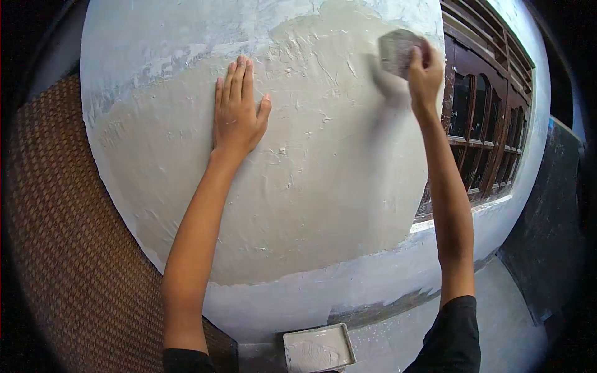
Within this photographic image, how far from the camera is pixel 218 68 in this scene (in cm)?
25.9

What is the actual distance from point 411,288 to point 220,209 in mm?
1146

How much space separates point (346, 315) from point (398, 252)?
0.608 m

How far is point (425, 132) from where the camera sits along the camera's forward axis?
254 mm

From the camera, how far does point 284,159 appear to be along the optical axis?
37.3 cm

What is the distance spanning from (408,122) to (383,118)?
7.1 cm

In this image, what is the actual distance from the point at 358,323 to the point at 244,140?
4.890ft

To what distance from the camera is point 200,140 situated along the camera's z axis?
0.324 metres

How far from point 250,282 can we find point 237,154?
0.496 m

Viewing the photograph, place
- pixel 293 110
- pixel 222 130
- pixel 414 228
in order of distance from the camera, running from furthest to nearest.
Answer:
pixel 414 228 > pixel 293 110 > pixel 222 130

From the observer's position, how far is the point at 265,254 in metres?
0.516

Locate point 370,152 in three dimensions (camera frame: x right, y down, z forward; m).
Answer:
(0.158, -0.085, 0.391)

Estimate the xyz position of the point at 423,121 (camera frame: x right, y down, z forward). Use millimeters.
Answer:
(203, -113, 246)

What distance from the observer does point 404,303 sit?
1064mm

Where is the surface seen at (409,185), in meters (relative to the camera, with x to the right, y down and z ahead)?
(0.294, -0.016, 0.444)

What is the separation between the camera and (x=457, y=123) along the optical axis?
0.416 m

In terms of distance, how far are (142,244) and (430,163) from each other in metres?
0.761

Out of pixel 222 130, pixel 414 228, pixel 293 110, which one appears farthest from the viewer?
pixel 414 228

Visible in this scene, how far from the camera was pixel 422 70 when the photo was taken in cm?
21.5

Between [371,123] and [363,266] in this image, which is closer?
[371,123]

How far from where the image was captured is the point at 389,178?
1.413ft

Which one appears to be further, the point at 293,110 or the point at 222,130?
the point at 293,110
